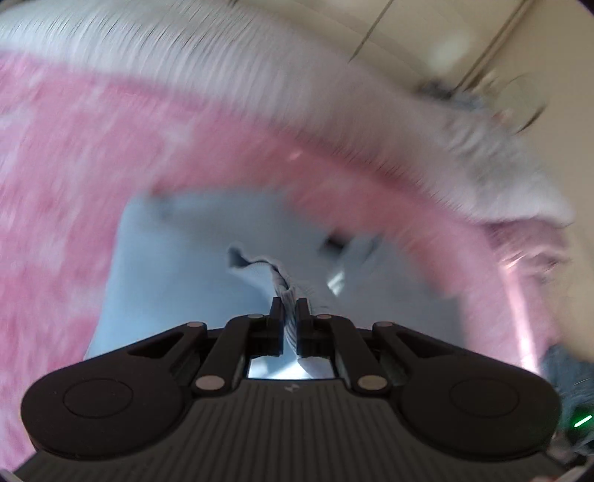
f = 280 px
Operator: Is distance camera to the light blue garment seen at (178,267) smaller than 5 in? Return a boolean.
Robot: False
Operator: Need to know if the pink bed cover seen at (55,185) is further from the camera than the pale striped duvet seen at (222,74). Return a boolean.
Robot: False
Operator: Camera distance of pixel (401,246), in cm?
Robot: 42.0
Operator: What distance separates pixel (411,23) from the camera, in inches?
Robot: 48.9
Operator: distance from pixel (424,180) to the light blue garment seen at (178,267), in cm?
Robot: 52.5
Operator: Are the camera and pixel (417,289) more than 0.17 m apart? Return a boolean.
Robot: True
